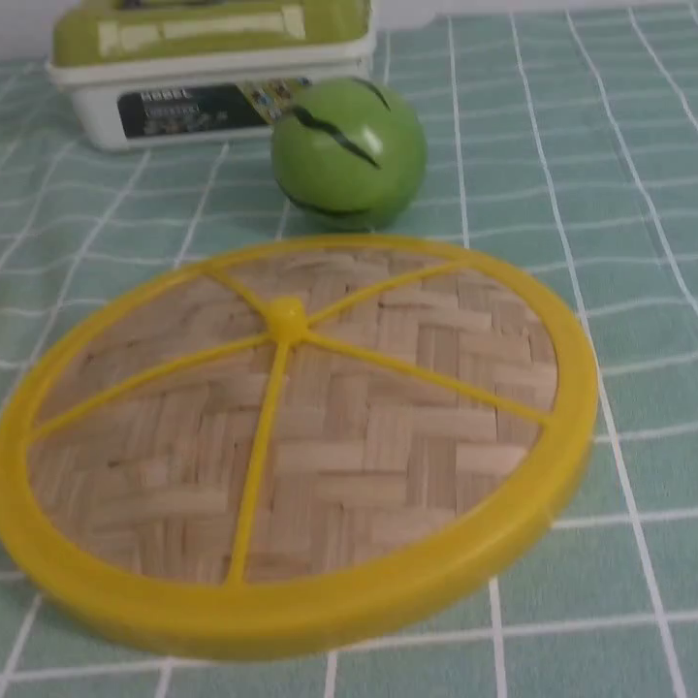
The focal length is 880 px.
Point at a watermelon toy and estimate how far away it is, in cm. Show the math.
Pixel: (350, 137)
Opposite edges: (285, 113), (416, 191)
Apparent size = √((416 - 285)² + (191 - 113)²) = 152 px
Real size ≈ 7.2 cm
Depth = focal length × real size / apparent size = 880 × 7.2 / 152 = 41.7 cm
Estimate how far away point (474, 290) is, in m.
0.363
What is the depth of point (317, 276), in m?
0.366
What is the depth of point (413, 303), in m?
0.346
